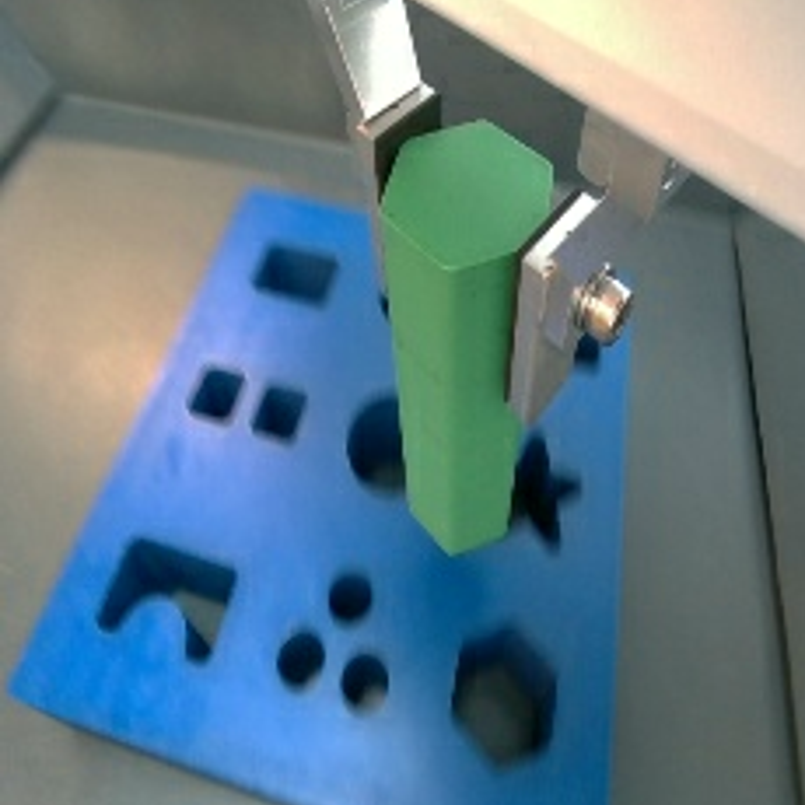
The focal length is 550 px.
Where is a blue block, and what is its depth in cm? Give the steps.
Pixel: (250, 596)
Edges: (135, 438), (615, 623)
Size in the image = √((615 − 135)² + (623 − 438)²) = 514 px
Real size ≈ 22.2 cm
Distance from the camera = focal length × real size / size in the image = 550 × 22.2 / 514 = 23.8 cm
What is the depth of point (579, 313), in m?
0.110
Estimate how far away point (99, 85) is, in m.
0.430
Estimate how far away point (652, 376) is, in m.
0.340
